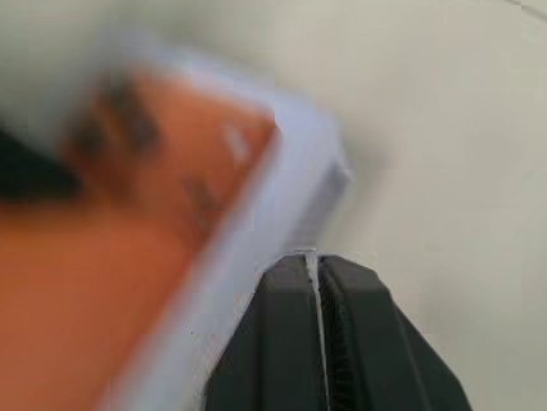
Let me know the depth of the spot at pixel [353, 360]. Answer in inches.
approx. 2.5in
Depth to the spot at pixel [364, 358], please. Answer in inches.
approx. 2.5in
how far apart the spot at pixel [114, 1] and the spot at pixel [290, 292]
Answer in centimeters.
approx. 21.6cm
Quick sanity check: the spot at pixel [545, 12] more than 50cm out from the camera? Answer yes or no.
no
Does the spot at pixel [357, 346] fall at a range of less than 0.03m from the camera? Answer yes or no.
no
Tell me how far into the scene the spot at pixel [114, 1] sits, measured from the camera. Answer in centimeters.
approx. 24.4cm
